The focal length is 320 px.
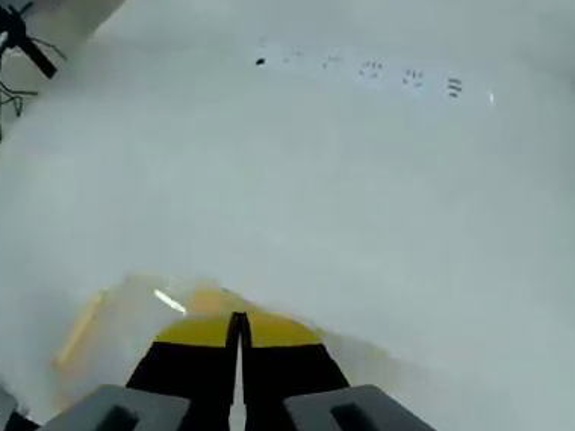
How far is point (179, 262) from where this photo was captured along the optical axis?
0.814 feet

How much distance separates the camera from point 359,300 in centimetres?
20.8

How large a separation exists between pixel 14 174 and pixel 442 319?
22.81 inches

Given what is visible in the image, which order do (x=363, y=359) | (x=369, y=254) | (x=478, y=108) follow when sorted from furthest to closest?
(x=478, y=108), (x=369, y=254), (x=363, y=359)

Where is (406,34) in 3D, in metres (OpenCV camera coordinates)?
(0.142, -0.194, 0.301)

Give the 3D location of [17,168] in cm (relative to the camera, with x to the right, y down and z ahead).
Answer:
(-43.2, -6.2, 37.9)

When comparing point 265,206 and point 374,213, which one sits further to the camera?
point 265,206

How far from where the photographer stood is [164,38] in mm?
420

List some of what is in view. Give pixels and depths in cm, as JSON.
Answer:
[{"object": "yellow latch", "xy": [80, 336], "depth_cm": 23.3}]

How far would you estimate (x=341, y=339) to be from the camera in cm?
19.9

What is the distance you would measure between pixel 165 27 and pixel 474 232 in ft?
1.698

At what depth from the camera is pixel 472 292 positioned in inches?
7.47

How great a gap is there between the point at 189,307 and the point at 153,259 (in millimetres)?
57

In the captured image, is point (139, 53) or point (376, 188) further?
point (139, 53)

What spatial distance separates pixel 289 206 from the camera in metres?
0.248

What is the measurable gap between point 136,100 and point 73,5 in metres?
5.062

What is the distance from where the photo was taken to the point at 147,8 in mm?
509

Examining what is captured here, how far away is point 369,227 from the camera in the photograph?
22.7 cm
